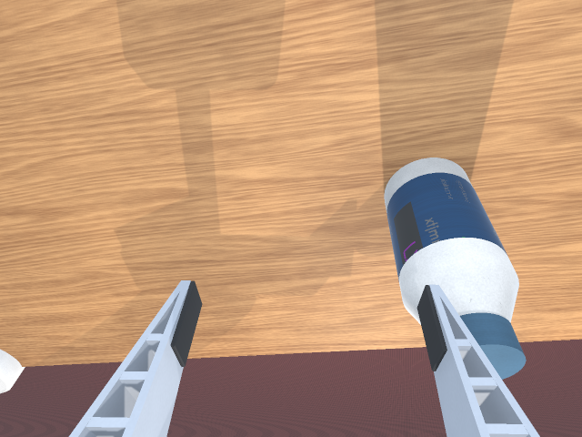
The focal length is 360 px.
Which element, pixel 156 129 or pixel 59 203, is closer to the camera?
pixel 156 129

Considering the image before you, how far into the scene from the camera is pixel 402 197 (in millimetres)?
186

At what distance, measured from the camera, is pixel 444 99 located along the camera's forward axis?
0.174 meters

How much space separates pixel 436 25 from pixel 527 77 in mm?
53

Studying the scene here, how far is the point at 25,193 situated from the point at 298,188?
175mm

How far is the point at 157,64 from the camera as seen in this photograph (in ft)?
0.581

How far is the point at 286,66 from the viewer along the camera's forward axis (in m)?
0.171

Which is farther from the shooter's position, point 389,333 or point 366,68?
point 389,333

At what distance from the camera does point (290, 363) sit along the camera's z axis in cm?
215.5

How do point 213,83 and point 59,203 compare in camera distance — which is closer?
point 213,83

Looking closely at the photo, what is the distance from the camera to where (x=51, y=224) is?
0.842ft

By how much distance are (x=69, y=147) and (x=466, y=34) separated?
0.215m

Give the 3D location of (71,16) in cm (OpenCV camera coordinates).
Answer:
(-9.7, -9.0, 16.7)

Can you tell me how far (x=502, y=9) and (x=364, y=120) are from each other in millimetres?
74

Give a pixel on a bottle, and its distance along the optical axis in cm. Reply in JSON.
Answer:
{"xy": [454, 254], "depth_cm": 14.2}

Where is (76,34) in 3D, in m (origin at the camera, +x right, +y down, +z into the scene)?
(-0.098, -0.085, 0.172)

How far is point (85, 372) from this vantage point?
2430 millimetres

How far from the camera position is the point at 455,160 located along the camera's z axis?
0.641 ft
